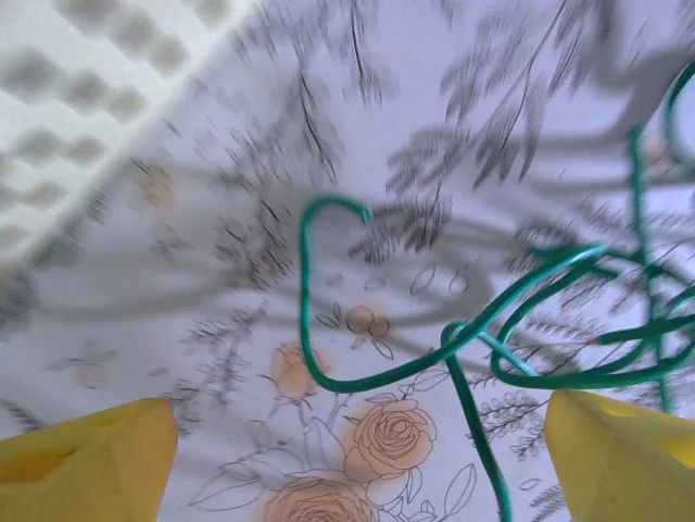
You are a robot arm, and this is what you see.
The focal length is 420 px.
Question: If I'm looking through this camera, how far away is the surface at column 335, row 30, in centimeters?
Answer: 11.7

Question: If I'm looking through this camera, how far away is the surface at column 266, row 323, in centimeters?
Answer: 13.1

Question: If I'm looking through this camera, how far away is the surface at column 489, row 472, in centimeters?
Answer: 14.1

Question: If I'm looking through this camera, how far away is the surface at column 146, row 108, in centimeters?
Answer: 11.9

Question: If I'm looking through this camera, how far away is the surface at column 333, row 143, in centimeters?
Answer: 12.2

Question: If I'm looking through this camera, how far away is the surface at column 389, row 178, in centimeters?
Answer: 12.4

